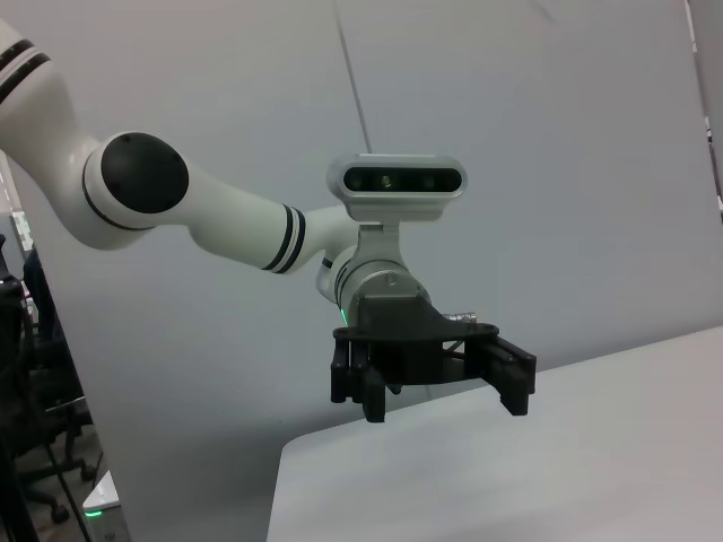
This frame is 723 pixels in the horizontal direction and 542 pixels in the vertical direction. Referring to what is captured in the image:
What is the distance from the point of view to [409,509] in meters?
0.62

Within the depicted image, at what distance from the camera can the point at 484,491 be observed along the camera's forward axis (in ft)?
2.05

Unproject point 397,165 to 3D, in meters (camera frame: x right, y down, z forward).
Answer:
(0.019, -0.072, 0.460)

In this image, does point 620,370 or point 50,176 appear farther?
point 620,370

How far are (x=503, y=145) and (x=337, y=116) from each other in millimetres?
206

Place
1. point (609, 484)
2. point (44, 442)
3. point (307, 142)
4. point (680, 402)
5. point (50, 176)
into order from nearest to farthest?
point (50, 176) < point (609, 484) < point (680, 402) < point (307, 142) < point (44, 442)

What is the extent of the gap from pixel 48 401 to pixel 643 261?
2.21 meters

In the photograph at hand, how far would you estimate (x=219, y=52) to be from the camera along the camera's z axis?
80.2 cm

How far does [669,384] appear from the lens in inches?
29.73

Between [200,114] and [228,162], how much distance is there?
63 mm

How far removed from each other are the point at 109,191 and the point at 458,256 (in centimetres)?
50.7

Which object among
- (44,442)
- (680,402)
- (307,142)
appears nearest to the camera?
(680,402)

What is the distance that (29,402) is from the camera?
230.6 centimetres

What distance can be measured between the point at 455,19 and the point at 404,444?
0.50 m

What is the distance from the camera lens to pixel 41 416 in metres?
2.38

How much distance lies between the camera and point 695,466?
1.923 feet

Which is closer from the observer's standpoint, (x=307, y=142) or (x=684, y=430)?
(x=684, y=430)

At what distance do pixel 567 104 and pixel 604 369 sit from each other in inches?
12.85

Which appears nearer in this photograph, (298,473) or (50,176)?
(50,176)

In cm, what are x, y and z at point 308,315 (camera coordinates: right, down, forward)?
(-7.5, 5.4, 85.5)

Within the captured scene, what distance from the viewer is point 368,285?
0.48 m

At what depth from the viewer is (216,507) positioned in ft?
2.92

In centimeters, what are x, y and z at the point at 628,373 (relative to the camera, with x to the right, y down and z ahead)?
(30.6, 11.9, 81.4)
